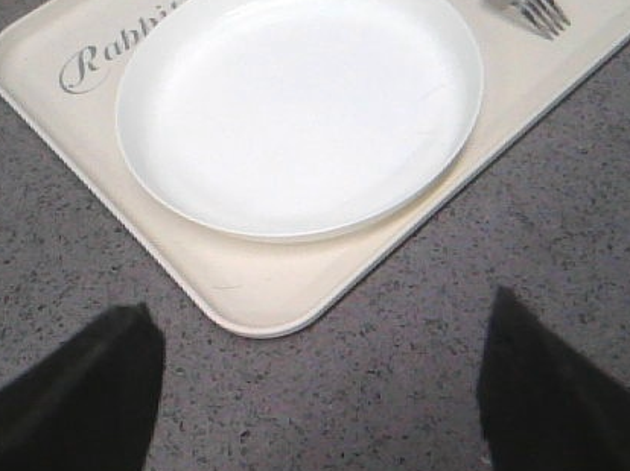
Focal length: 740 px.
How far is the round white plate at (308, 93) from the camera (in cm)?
36.7
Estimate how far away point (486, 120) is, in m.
0.365
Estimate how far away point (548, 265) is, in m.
0.319
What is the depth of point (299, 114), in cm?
37.9
